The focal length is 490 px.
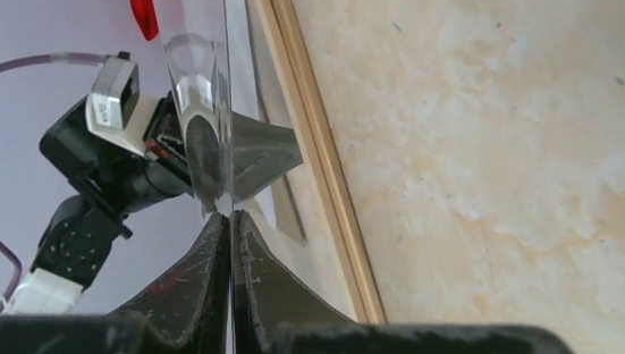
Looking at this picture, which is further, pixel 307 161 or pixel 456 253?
pixel 307 161

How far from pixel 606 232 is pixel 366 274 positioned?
9.47 inches

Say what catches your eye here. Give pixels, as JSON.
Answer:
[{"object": "clear pane", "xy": [201, 47]}]

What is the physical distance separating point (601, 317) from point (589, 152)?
2.64 inches

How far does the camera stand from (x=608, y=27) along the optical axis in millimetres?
155

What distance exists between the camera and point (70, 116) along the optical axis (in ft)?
1.32

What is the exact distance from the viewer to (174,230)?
2.751 ft

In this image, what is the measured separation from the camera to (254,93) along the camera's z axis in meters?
0.52

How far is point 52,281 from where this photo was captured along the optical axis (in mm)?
433

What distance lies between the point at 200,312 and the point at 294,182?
44.0cm

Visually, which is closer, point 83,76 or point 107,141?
point 107,141

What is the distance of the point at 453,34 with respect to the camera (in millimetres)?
215

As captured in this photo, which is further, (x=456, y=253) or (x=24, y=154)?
(x=24, y=154)

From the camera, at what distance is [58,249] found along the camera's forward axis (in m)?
0.43

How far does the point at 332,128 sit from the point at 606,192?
213 mm

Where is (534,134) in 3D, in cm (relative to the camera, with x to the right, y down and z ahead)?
(8.3, -1.6, 19.7)

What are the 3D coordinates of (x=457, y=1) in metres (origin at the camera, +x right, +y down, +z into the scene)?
(0.058, -0.072, 0.205)

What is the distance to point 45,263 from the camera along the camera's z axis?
0.43 meters
